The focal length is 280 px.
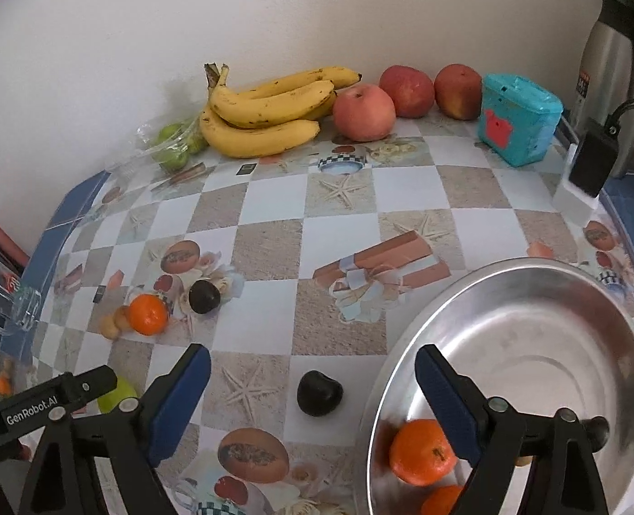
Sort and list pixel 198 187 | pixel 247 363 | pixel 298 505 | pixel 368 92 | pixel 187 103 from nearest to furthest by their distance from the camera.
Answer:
pixel 298 505, pixel 247 363, pixel 368 92, pixel 198 187, pixel 187 103

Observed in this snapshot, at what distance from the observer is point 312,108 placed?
29.9 cm

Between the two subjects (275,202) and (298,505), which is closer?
(298,505)

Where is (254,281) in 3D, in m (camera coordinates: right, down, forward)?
(-0.052, 0.020, 0.230)

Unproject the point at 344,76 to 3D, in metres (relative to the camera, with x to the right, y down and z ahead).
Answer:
(0.036, -0.231, 0.301)

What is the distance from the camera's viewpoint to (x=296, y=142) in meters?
0.309

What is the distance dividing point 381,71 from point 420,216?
27.3 cm

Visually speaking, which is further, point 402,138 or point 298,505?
point 402,138

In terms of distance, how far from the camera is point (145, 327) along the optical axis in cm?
20.2

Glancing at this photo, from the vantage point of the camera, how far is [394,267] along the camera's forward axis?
209 mm

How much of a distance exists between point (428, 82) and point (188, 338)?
0.395m

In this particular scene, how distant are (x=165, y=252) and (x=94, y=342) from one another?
139 mm

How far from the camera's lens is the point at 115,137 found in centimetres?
44.4

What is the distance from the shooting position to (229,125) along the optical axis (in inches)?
12.99

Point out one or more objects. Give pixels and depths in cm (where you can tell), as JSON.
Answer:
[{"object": "dark plum", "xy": [319, 392], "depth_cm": 15.1}, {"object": "green fruit", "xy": [114, 395]}, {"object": "teal box", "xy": [518, 120], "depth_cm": 20.1}, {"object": "steel bowl", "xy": [593, 322]}, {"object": "kettle", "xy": [614, 77]}]

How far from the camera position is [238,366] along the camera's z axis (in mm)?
191

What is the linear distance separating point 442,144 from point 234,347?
0.301 metres

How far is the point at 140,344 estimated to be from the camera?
0.219m
